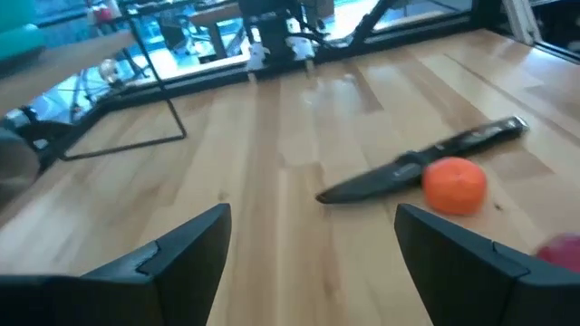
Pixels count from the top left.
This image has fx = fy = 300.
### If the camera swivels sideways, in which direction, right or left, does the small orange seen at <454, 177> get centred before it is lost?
right

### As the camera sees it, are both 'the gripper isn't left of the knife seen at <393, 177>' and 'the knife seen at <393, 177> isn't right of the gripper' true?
no

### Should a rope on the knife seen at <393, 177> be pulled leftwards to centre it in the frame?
yes

